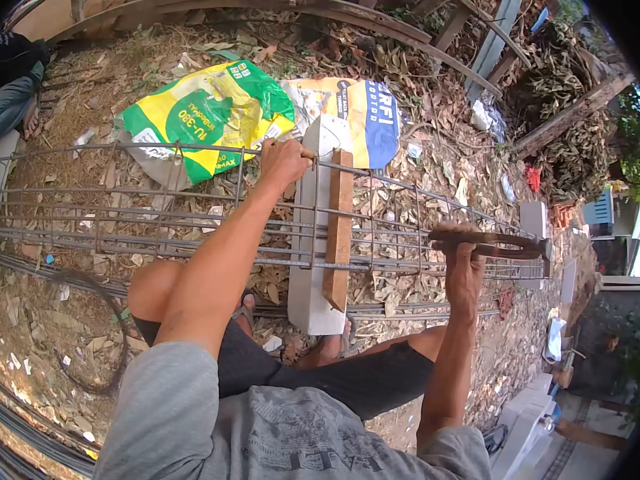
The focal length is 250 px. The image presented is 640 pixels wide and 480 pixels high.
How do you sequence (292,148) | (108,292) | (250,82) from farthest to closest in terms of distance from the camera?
(250,82) → (108,292) → (292,148)

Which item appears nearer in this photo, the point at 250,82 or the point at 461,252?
the point at 461,252

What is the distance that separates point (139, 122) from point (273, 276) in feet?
2.084

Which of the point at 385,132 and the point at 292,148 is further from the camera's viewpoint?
the point at 385,132

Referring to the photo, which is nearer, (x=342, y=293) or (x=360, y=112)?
(x=342, y=293)

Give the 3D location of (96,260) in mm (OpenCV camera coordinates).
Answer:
(-664, 50, 506)

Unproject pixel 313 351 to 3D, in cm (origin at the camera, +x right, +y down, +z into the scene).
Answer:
(-1.7, 34.8, 71.8)

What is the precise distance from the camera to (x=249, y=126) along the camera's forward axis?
664 mm

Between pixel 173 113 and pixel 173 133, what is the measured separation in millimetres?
71

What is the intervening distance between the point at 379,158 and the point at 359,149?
0.087m

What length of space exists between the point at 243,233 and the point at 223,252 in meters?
0.044

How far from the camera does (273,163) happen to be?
426 mm

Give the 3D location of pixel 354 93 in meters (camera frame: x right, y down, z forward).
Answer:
(0.135, -0.542, 0.785)

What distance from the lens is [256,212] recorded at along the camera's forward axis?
0.364 m

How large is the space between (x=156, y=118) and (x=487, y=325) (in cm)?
171.4

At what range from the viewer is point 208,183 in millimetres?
670

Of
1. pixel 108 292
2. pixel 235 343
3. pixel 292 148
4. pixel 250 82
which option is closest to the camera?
pixel 235 343

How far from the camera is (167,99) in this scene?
54.7 cm

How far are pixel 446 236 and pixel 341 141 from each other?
0.397 m

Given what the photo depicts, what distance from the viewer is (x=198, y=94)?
580 millimetres

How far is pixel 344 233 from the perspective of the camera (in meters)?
0.543

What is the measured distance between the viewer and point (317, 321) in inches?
22.08

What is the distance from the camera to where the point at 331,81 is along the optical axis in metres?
0.774
